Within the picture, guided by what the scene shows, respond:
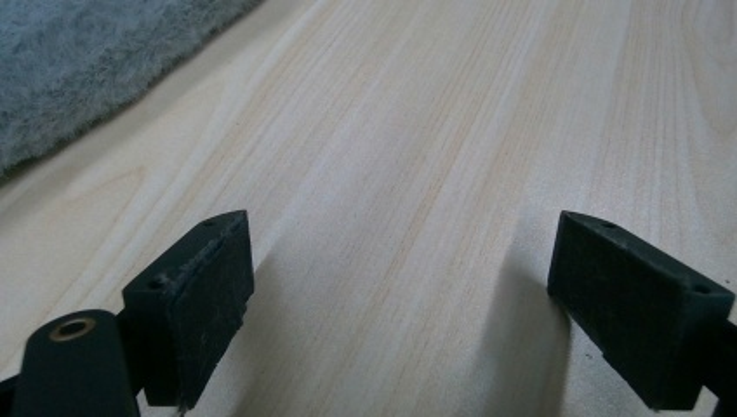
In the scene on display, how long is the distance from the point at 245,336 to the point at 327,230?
0.04 m

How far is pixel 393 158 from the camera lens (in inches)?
4.95

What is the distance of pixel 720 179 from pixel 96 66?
0.20m

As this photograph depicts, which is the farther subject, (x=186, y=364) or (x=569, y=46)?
(x=569, y=46)

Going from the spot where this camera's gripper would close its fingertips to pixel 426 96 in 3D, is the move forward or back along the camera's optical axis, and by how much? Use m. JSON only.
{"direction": "forward", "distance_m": 0.026}

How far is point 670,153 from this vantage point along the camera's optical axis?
12.8cm

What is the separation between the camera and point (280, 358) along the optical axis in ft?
0.32

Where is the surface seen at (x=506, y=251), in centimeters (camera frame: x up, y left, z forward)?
(-1.3, -4.1, 11.1)

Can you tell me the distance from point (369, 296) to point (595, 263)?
0.06 metres

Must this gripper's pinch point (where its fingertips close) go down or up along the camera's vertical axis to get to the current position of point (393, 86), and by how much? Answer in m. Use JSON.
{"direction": "up", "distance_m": 0.052}

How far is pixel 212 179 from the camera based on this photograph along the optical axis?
0.12m

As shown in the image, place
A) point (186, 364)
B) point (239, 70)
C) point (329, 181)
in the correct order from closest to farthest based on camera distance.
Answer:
point (186, 364)
point (329, 181)
point (239, 70)

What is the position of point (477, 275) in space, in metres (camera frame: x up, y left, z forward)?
(-0.019, -0.032, 0.107)

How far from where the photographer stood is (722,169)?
0.12 m

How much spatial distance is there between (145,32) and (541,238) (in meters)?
0.14

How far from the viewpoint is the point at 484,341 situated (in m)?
0.10

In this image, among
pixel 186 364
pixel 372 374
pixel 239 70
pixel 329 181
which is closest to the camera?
pixel 186 364

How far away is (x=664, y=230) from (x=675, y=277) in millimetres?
65

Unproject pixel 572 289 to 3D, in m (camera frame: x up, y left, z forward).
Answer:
(-0.018, -0.046, 0.084)

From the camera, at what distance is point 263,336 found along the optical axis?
0.325 feet

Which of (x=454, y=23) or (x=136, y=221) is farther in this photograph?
(x=454, y=23)

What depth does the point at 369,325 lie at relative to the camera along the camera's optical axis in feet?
0.33

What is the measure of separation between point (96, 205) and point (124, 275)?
27mm

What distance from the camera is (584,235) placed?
0.08m

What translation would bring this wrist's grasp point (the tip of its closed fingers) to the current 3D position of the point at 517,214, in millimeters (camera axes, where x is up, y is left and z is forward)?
(5, -36, 4)

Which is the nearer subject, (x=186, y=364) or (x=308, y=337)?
(x=186, y=364)

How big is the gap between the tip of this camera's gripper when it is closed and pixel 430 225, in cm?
0.9
